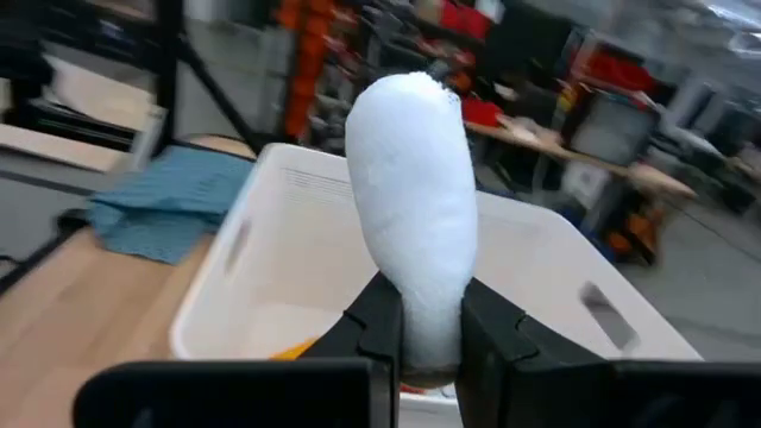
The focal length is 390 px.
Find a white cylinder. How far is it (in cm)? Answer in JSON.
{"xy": [415, 214], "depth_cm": 8.8}
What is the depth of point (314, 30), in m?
2.223
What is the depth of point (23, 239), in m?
0.479
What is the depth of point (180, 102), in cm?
69.4
